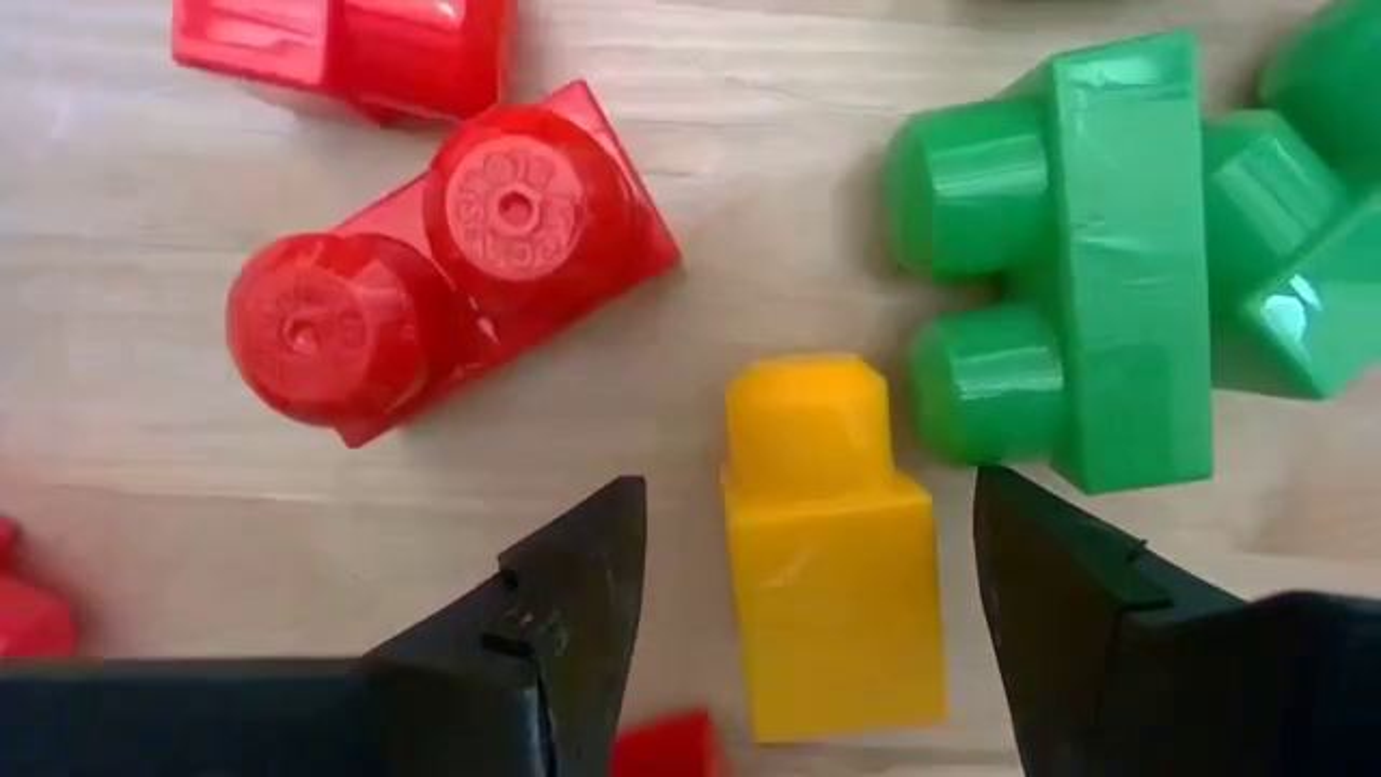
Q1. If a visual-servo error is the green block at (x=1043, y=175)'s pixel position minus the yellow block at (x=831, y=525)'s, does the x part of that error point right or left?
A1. Right.

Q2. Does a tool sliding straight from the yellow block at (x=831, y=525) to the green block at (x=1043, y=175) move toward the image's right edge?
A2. Yes.

